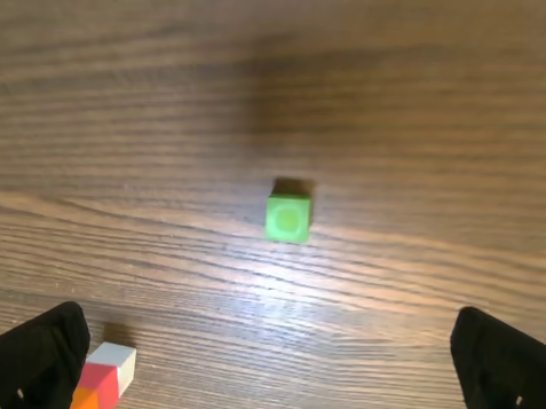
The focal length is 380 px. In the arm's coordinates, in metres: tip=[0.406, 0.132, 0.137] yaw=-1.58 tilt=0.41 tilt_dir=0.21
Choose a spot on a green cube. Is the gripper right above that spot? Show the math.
Green cube: at (287, 215)
Spot straight below the gripper: (289, 243)
Offset right in the picture ≈ -0.001 m
Offset up in the picture ≈ 0.016 m
Picture right, in the arm's axes = (cos(yaw), sin(yaw)) = (cos(-1.58), sin(-1.58)) = (-0.009, -1.000)
Picture up, in the arm's axes = (-sin(yaw), cos(yaw)) = (1.000, -0.009)
Move = offset right × picture right + offset up × picture up = -0.001 × (-0.009, -1.000) + 0.016 × (1.000, -0.009) = (0.016, 0.001) m
New position = tip + move = (0.406, 0.132) + (0.016, 0.001) = (0.422, 0.133) m
Length of the move = √(0.016² + 0.001²) = 0.016 m
Lined up (within 0.02 m)? 0.016 < 0.02, so yes
